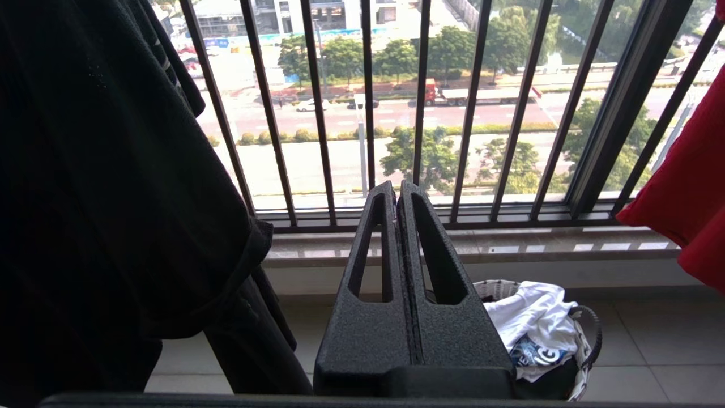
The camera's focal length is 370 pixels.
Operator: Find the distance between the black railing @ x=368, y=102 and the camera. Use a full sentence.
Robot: The z-distance from the camera to the black railing @ x=368, y=102 is 97.5 centimetres.
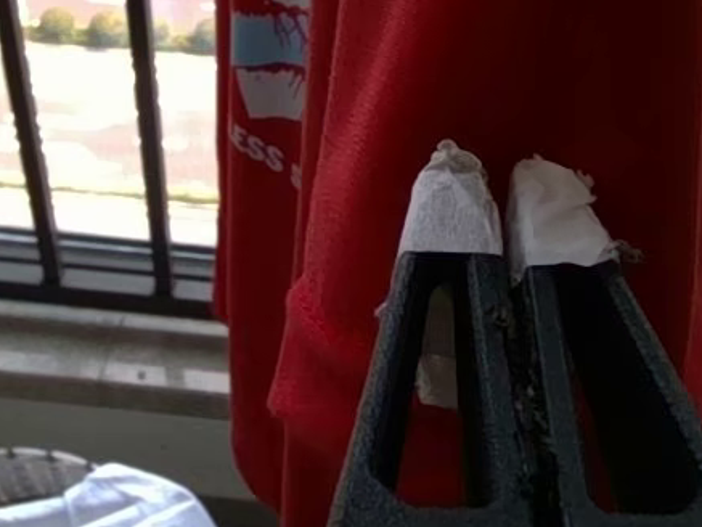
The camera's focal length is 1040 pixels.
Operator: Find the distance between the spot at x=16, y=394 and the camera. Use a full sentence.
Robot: The z-distance from the camera to the spot at x=16, y=394 is 122.3 centimetres.
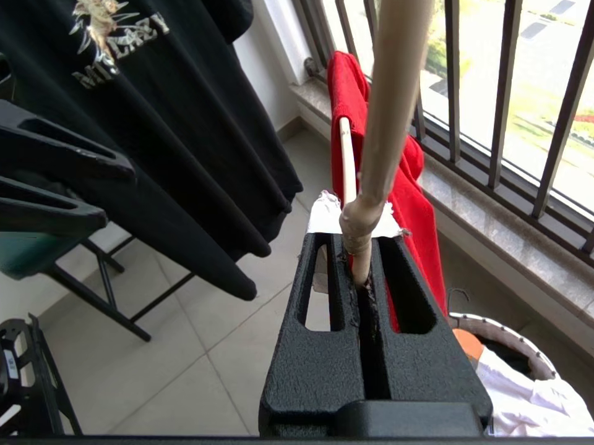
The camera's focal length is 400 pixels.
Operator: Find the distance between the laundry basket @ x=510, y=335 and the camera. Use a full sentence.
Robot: The z-distance from the camera to the laundry basket @ x=510, y=335 is 81.3 centimetres.
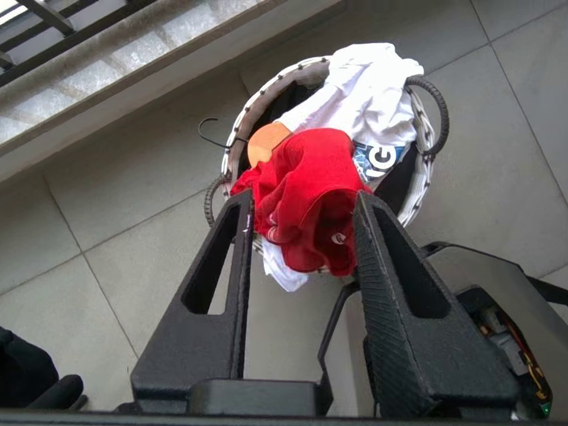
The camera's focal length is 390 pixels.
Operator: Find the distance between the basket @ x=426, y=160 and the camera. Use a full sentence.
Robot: The z-distance from the camera to the basket @ x=426, y=160 is 69.4 centimetres.
